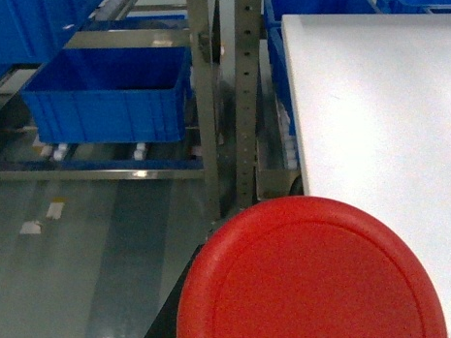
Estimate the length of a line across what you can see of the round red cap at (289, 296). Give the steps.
Actual size ≈ 4.2 cm
Endpoints: (180, 296), (436, 296)
Size in the image = 436 - 180 = 256 px
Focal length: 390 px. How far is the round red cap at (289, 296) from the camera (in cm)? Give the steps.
Distance = focal length * actual size / size in the image = 390 * 4.2 / 256 = 6.4 cm
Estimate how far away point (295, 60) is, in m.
0.551
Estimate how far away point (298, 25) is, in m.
0.607
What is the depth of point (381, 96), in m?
0.500
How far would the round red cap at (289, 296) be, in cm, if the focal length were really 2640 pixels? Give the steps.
Distance = focal length * actual size / size in the image = 2640 * 4.2 / 256 = 43.3 cm
